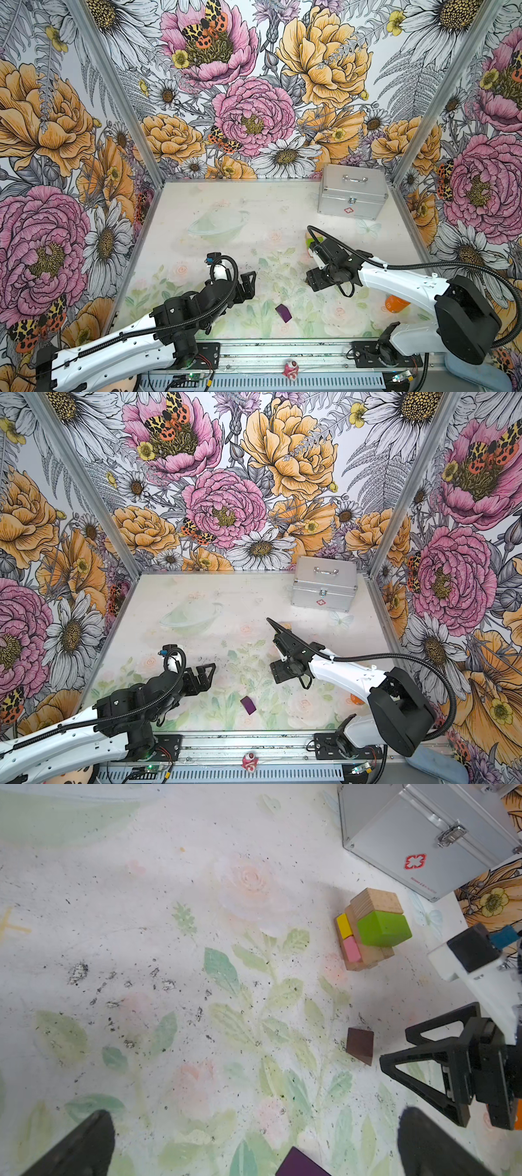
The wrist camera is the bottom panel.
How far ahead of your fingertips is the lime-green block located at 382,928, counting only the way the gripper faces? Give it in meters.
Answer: 0.25
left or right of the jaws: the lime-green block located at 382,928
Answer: right
